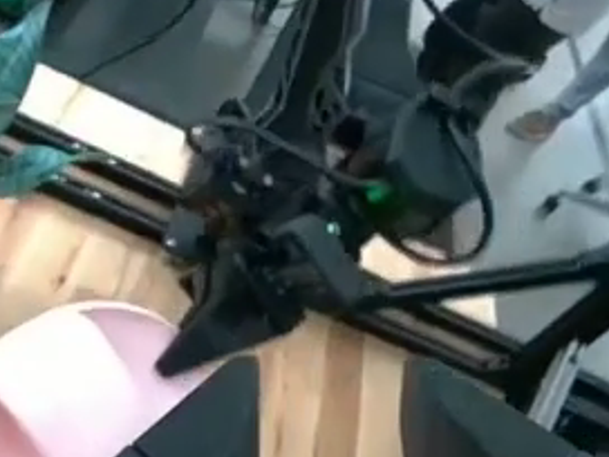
Q: Quick sanity check: point (115, 48) more than 6 meters out from the camera?
A: Nope.
Q: Is the distance from the camera to the held slide at (5, 417) smaller than the distance from the camera to point (229, 84)?
A: Yep.
Q: Determine whether point (464, 420) is positioned at a distance of less than 0.042 meters from the camera.
A: Nope.
Q: I'm trying to figure out how much farther back point (68, 50) is than point (336, 325). Any idea (metres)?
A: Roughly 1.39 meters.
Q: For this image, determine the depth of point (581, 101). In metres, please.
A: The depth is 3.26 meters.
Q: What's the 3D distance the held slide at (5, 417) to point (464, 420) (metres)?
A: The distance is about 0.29 meters.
